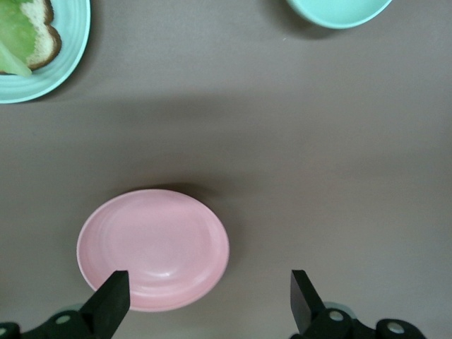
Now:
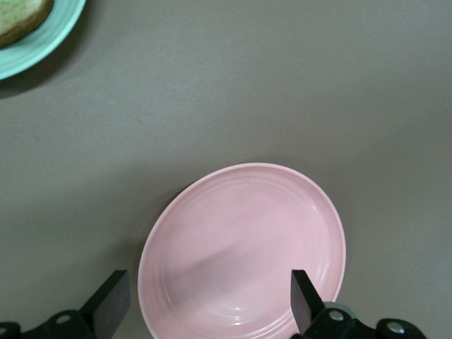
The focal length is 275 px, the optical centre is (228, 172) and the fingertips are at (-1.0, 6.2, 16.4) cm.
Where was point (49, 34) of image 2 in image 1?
[52, 72]
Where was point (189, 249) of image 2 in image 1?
[117, 229]
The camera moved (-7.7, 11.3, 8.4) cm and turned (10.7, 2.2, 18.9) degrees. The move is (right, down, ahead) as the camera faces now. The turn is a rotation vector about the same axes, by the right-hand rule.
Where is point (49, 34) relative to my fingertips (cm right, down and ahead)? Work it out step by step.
Match in image 1: (52, 72)
Lens distortion: small
Corrected for the turn = (52, 72) rotated by (-10.7, -2.2, -18.9) degrees = (28, 187)
Parallax in y = 187 - 34 = 153 px
Pixels from centre = 187 - 172 = 15 px
Depth = (focal length * move down - pixels from centre * move ahead) / parallax = (275 * 11.3 - 15 * 8.4) / 153 = (3107.5 - 126) / 153 = 2981.5 / 153 = 19.5 cm
Right of the camera ≈ -12.9 cm
Down from the camera ≈ -9.9 cm
From the fingertips = (right, down, depth) - fingertips = (-12.9, -9.9, 19.5) - (-1.0, 6.2, 16.4) = (-11.9, -16.1, 3.1) cm
Would closing now pinch that exact spot? no
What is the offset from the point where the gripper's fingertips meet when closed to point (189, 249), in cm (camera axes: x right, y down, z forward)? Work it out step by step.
Match in image 1: (117, 229)
Lens distortion: small
Corrected for the turn = (117, 229) rotated by (-10.7, -2.2, -18.9) degrees = (132, 325)
Parallax in y = 325 - 249 = 76 px
Pixels from centre = 325 - 172 = 153 px
Depth = (focal length * move down - pixels from centre * move ahead) / parallax = (275 * 11.3 - 153 * 8.4) / 76 = (3107.5 - 1285.2) / 76 = 1822.3 / 76 = 24.0 cm
Right of the camera = (x - centre x) * depth / focal length = (189 - 228) * 24.0 / 275 = -3.4 cm
Down from the camera = (y - centre y) * depth / focal length = (249 - 172) * 24.0 / 275 = 6.7 cm
From the fingertips = (right, down, depth) - fingertips = (-3.4, 6.7, 24.0) - (-1.0, 6.2, 16.4) = (-2.4, 0.5, 7.6) cm
Would closing now pinch that exact spot? no
